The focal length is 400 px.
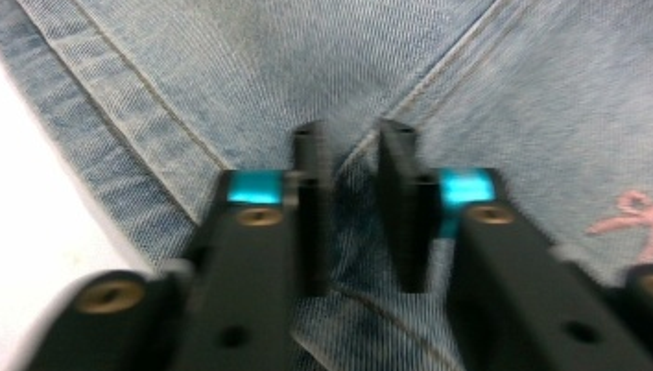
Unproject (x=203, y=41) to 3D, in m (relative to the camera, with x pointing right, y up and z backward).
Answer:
(-0.046, 0.054, -0.147)

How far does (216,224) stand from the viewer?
0.078m

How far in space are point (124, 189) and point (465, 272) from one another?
9.8 centimetres

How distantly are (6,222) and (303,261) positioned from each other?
0.108 metres

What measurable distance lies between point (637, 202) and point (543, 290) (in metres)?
0.116

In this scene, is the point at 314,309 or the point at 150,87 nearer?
the point at 314,309

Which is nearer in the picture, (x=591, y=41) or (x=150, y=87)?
(x=150, y=87)

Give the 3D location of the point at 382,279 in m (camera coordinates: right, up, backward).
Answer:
(0.015, -0.026, -0.112)

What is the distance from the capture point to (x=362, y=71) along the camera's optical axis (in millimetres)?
141

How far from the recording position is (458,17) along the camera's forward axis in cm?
15.5

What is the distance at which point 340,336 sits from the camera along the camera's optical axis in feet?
0.339

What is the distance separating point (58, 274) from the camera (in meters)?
0.117

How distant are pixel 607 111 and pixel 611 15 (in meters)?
0.046

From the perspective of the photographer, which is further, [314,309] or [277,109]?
[277,109]

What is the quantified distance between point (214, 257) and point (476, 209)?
0.163ft

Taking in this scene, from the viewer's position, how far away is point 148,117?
0.424 feet

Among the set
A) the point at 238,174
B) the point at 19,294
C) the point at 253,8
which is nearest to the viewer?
the point at 238,174

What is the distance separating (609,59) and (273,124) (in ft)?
0.468

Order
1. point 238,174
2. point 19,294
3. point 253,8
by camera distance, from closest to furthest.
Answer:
point 238,174 → point 19,294 → point 253,8

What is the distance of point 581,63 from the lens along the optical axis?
0.541ft

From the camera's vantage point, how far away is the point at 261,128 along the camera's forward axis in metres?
0.135

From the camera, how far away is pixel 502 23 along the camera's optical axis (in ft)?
0.525

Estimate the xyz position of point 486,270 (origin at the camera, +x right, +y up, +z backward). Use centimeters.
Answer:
(2.6, -1.4, -6.5)
